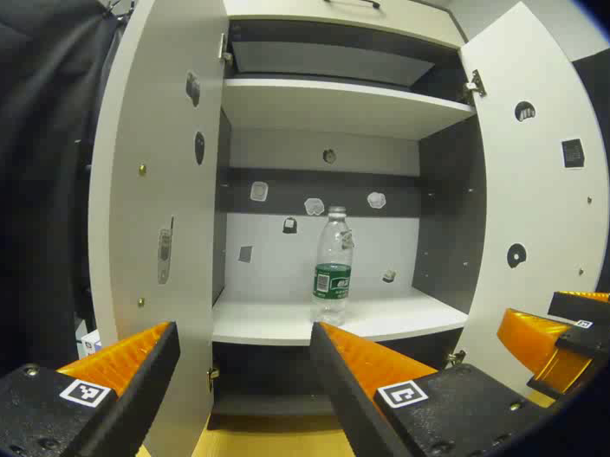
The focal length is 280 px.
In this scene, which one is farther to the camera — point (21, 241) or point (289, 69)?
point (289, 69)

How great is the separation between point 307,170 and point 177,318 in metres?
0.514

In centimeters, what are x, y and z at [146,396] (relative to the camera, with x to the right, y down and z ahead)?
(-5.6, 7.9, 7.7)

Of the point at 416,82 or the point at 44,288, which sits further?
the point at 416,82

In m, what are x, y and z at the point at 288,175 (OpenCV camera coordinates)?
(-0.036, -0.142, 0.641)

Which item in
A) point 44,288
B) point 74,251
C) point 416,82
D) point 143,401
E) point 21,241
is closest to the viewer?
point 143,401

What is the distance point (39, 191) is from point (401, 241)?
0.908m

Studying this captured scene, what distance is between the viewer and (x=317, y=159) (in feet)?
2.130

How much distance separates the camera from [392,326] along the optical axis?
0.454 metres

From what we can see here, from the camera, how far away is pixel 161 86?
0.144 meters

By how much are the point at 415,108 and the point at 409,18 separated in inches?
9.07

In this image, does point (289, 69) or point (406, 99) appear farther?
point (289, 69)

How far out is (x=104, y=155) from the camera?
0.330 ft

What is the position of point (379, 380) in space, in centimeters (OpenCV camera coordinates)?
(3.2, 6.6, 9.0)

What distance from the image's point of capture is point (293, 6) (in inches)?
13.55

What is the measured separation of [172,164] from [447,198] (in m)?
0.573

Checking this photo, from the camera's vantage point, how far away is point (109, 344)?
0.105m

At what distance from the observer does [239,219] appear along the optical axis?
63.0 centimetres

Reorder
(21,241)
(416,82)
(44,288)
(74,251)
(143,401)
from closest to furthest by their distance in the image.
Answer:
1. (143,401)
2. (21,241)
3. (44,288)
4. (74,251)
5. (416,82)

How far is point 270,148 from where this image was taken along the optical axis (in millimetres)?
629

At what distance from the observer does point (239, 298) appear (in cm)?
57.7

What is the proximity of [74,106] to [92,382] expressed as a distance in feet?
2.477

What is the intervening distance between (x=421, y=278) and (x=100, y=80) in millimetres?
1074
